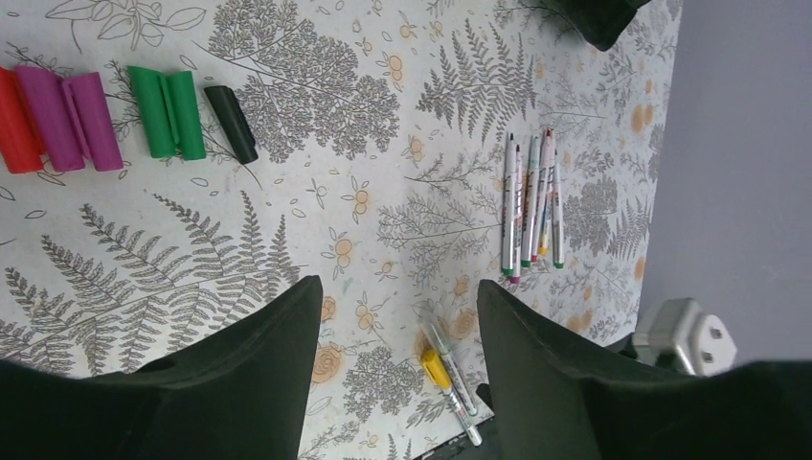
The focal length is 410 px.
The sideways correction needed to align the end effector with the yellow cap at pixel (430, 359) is 2.1 centimetres right.
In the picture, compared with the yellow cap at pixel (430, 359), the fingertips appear higher.
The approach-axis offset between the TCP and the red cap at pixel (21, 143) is 4.9 centimetres.
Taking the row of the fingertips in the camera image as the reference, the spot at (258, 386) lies below it.
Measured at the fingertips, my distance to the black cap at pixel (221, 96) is 14.0 centimetres.
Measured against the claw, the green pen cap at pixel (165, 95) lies left.
